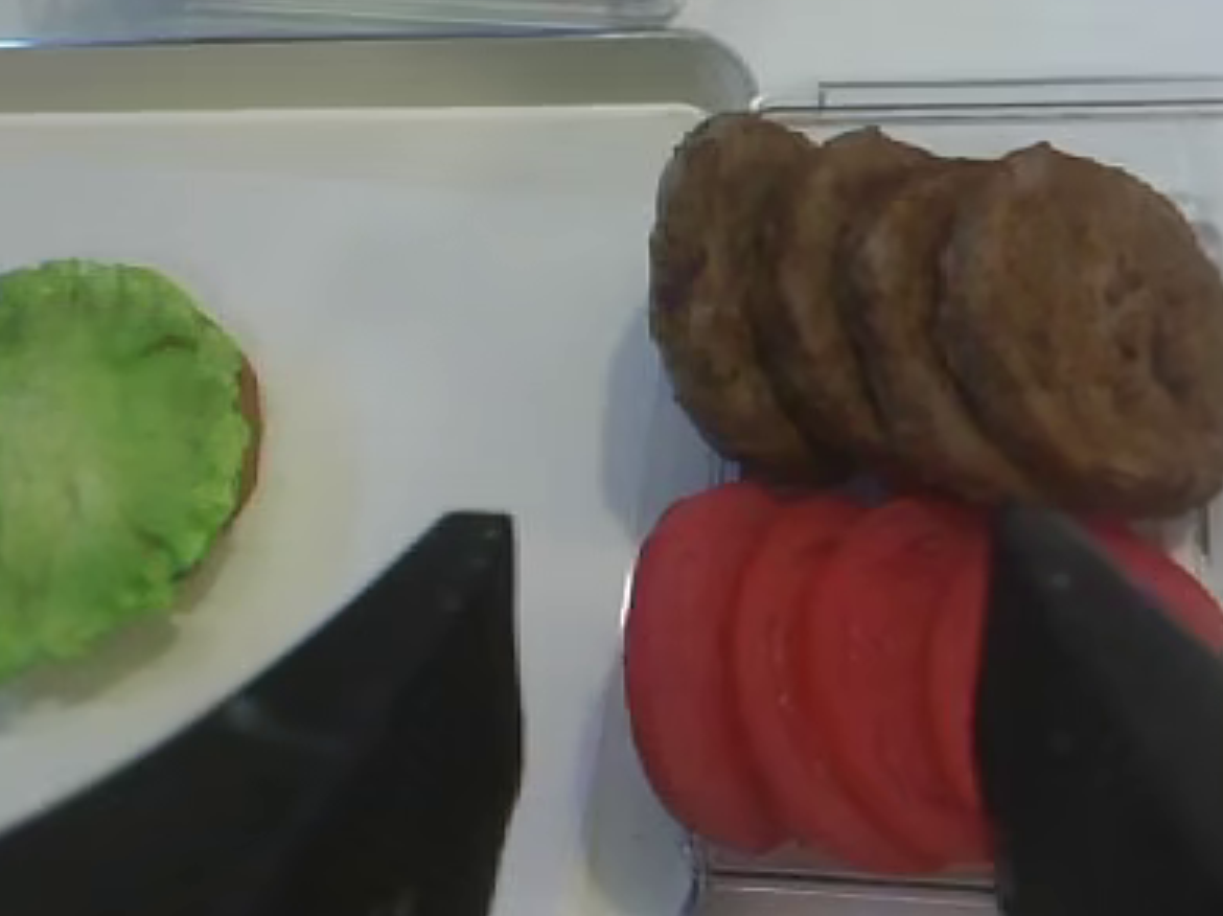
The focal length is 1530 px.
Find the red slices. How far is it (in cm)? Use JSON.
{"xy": [838, 676], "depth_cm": 32.7}
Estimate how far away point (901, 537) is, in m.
0.349
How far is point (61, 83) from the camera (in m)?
0.474
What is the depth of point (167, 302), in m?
0.416
